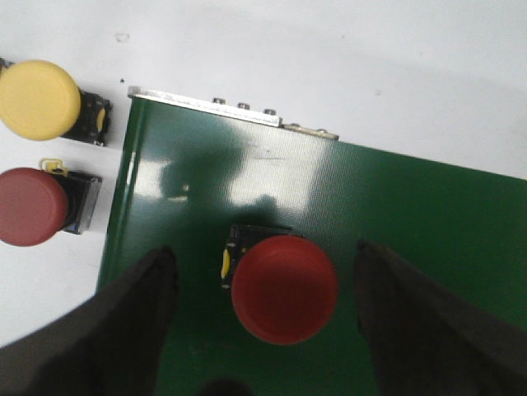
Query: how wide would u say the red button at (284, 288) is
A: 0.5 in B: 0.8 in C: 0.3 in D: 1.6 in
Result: D: 1.6 in
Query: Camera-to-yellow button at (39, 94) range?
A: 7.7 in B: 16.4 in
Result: A: 7.7 in
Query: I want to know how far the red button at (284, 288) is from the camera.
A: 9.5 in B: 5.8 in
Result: B: 5.8 in
